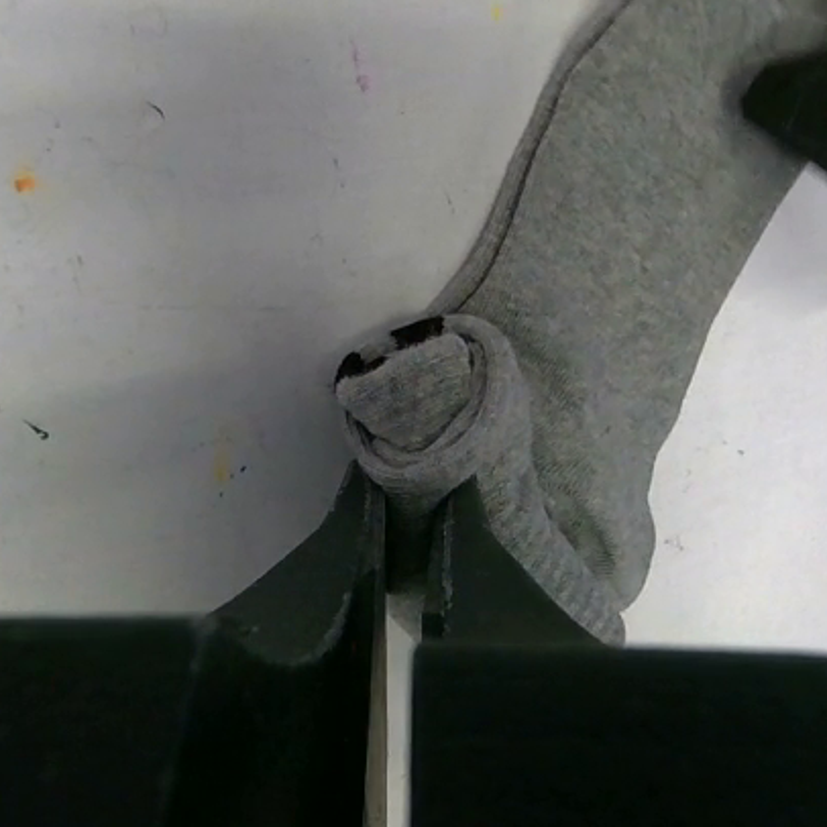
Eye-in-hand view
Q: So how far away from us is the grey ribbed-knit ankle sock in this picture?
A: About 179 mm
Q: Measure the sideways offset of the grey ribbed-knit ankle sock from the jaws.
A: Right: 43 mm
